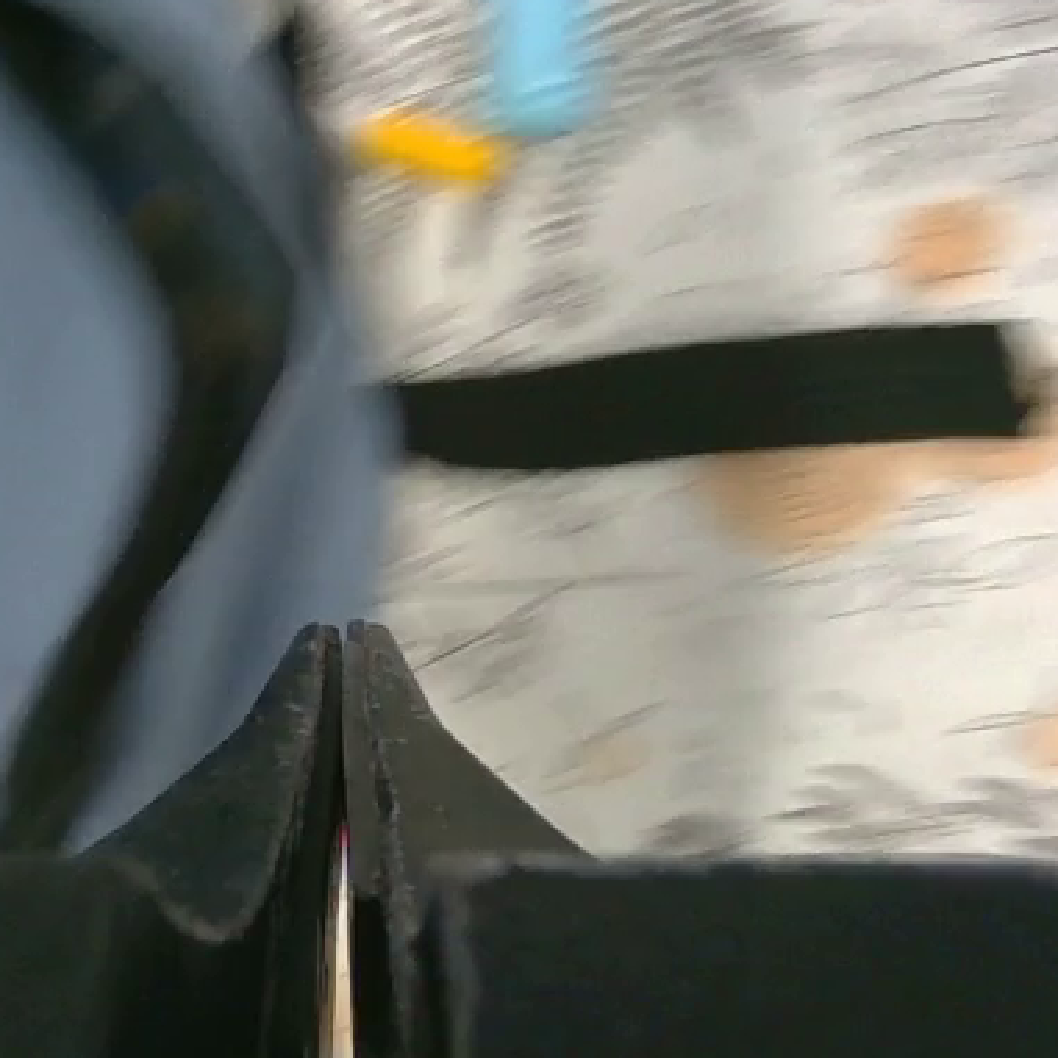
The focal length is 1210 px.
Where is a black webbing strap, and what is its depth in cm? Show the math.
Location: (914, 381)
Edges: (403, 422), (1018, 376)
Span in pixels = sqrt((1018 - 403)^2 + (422 - 376)^2) = 617 px
True span ≈ 13.2 cm
Distance = focal length * true span / span in pixels = 1210 * 13.2 / 617 = 25.9 cm
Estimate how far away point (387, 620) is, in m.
0.276
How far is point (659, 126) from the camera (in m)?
0.279
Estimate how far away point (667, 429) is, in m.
0.266
